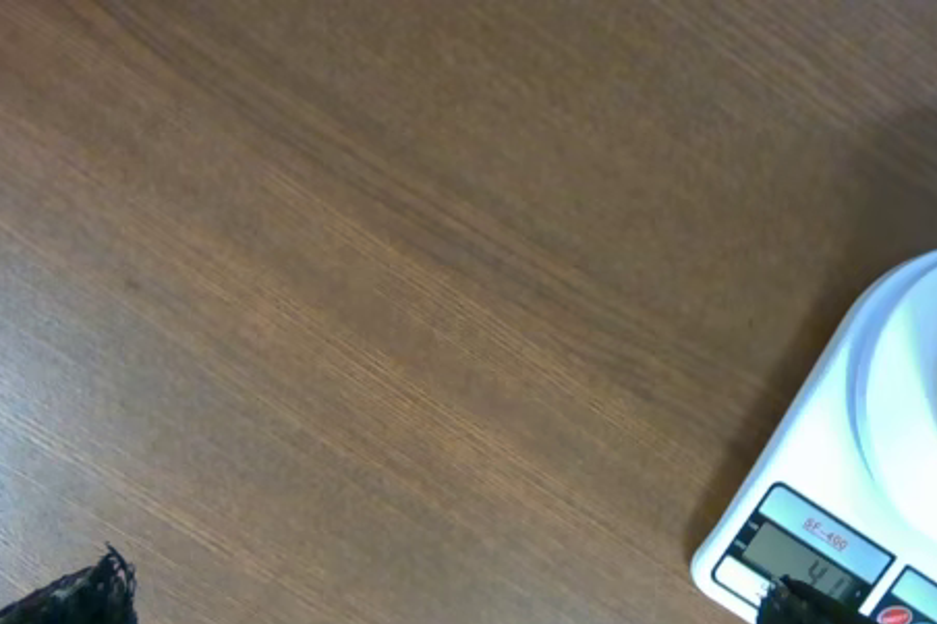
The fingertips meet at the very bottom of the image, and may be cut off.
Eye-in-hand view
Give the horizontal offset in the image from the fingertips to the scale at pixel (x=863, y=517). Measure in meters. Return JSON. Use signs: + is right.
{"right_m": 0.187}
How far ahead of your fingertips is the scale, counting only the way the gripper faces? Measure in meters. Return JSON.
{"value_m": 0.177}
